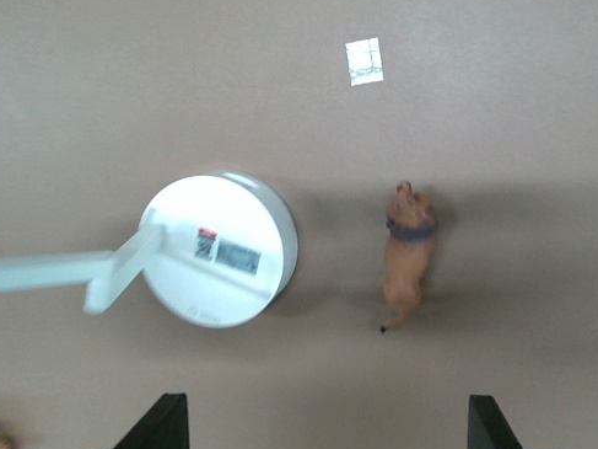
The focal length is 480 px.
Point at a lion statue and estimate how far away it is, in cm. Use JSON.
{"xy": [405, 258], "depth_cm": 31.6}
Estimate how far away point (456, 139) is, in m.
0.345
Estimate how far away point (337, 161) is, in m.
0.362
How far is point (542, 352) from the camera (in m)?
0.369
